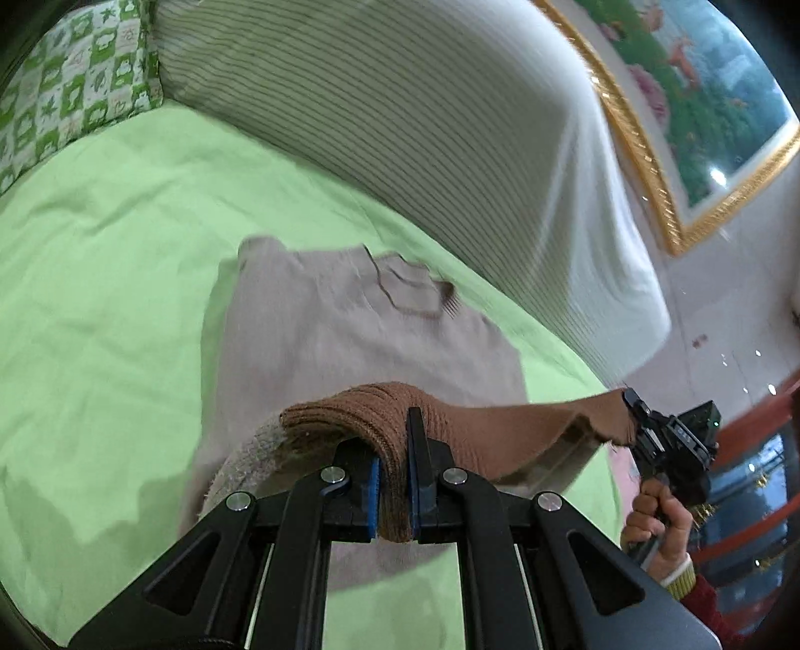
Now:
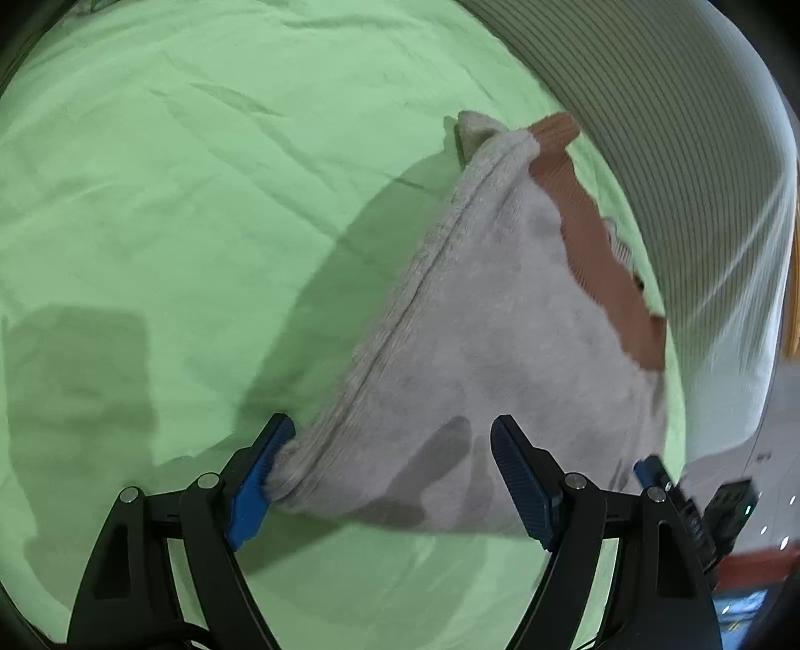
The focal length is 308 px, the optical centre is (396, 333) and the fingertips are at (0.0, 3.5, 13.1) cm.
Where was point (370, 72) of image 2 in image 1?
[148, 255]
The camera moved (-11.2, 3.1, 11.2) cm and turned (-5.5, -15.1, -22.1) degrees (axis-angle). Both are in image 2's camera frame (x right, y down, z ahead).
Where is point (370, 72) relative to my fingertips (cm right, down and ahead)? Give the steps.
In image 1: (148, 255)
Lens distortion: too large to triangulate
Estimated depth ~ 16.0 cm
Right of the camera ~ -1.9 cm
Down from the camera ~ -18.7 cm
Offset = (right, down, depth) - fingertips = (-1.9, -18.7, 16.0) - (0.0, 3.5, 13.1) = (-1.9, -22.2, 2.9) cm
Between the fingers? no
